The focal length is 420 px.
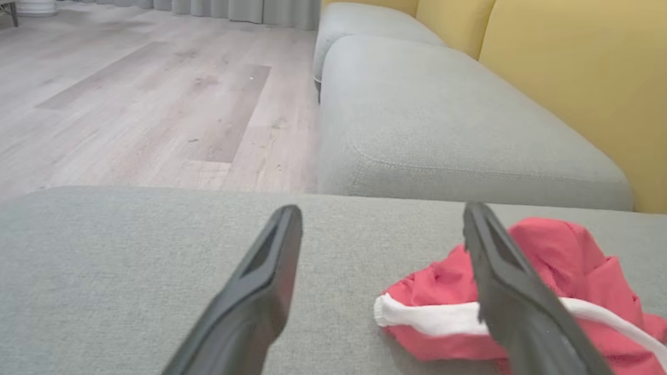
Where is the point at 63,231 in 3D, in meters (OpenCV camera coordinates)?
(-0.243, 0.039, 0.400)

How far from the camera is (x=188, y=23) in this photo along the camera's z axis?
10.723 feet

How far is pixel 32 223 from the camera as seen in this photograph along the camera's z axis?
0.411 m

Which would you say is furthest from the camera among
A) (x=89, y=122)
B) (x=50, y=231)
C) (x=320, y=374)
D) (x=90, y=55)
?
(x=90, y=55)

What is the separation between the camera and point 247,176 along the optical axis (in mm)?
1280

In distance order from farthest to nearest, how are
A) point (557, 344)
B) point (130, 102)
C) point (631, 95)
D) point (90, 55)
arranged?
point (90, 55) > point (130, 102) > point (631, 95) > point (557, 344)

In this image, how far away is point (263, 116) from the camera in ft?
5.674

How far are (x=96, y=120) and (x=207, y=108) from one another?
39.7 centimetres

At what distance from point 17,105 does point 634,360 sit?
1891mm

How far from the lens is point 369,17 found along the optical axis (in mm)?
2143

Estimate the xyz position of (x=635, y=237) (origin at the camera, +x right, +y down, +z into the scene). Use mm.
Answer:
(355, 59, 452)

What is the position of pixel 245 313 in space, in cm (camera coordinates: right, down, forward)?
(-1.5, 2.2, 7.7)

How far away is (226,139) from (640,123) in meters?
1.223

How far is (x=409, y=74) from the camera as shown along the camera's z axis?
1.071 m

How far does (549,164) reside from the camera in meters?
0.710

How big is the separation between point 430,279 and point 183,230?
0.241m

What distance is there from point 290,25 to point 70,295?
368.6cm

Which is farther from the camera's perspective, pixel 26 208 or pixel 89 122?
pixel 89 122

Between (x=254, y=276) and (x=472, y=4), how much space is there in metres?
1.887

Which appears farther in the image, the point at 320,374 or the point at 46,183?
the point at 46,183

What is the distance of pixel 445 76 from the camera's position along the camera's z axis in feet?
3.599

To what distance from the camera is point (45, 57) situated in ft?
6.887

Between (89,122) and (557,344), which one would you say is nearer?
(557,344)
